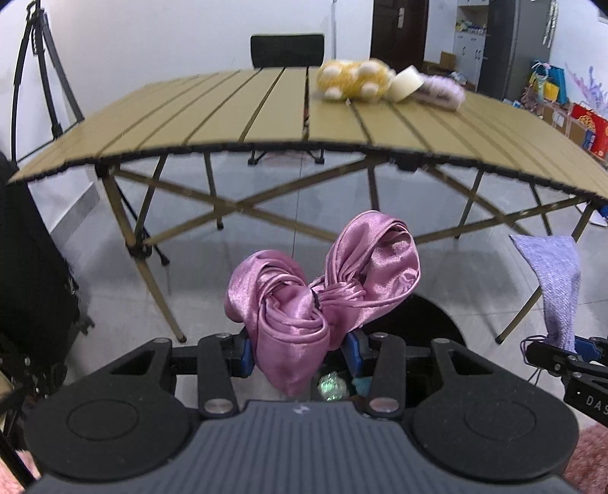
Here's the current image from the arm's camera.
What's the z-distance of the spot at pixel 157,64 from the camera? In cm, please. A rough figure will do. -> approximately 146cm
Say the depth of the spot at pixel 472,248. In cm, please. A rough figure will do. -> approximately 87cm
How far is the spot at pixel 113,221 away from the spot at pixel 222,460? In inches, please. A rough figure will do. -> approximately 47in
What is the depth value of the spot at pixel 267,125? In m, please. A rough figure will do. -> approximately 0.27m
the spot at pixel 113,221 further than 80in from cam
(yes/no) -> no
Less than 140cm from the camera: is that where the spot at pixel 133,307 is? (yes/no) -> yes
